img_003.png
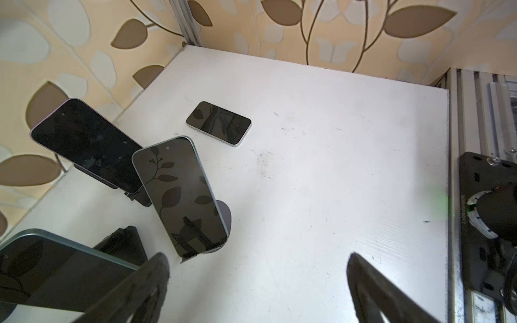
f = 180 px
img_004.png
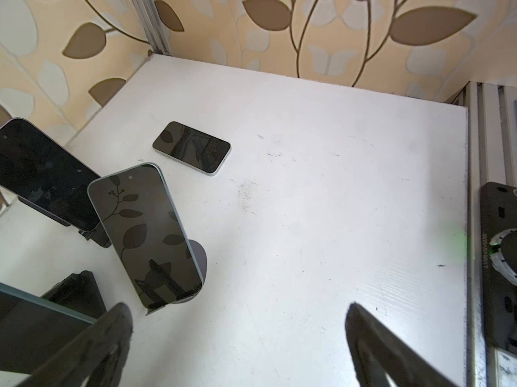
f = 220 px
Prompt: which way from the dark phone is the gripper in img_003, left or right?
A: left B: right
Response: B

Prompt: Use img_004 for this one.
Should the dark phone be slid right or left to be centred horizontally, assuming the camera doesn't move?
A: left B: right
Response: B

